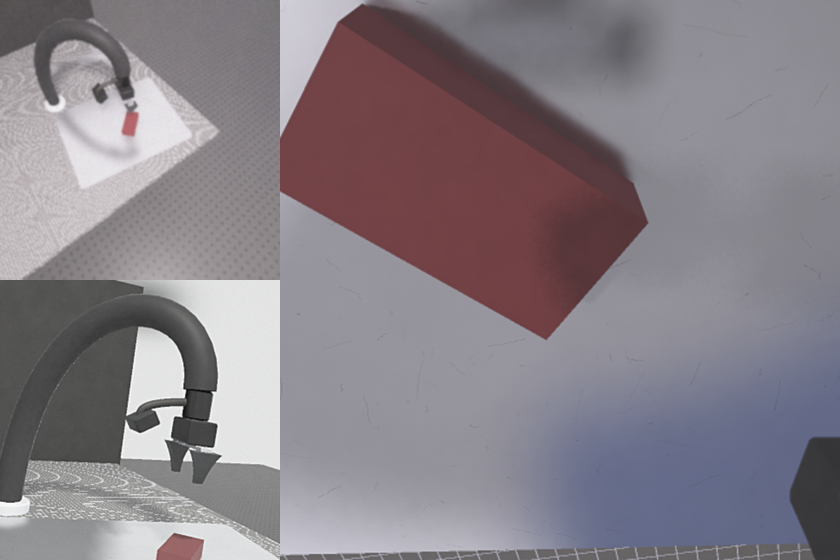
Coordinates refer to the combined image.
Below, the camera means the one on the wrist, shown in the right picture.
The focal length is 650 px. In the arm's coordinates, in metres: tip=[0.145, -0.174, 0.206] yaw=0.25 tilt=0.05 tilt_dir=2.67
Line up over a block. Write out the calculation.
Block: at (451, 175)
Where the gripper would land: (505, 188)
Offset right in the picture ≈ -0.016 m
Offset up in the picture ≈ 0.003 m
Picture right, in the arm's axes = (cos(yaw), sin(yaw)) = (cos(0.25), sin(0.25)) = (0.969, 0.247)
Picture up, in the arm's axes = (-sin(yaw), cos(yaw)) = (-0.247, 0.969)
Move = offset right * picture right + offset up * picture up = -0.016 * (0.969, 0.247) + 0.003 * (-0.247, 0.969) = (-0.016, -0.001) m
Goal = tip + move = (0.145, -0.174) + (-0.016, -0.001) = (0.129, -0.175) m
Length of the move = sqrt((-0.016)^2 + (-0.001)^2) = 0.016 m
Already lined up (within 0.02 m)? 0.016 < 0.02, so yes
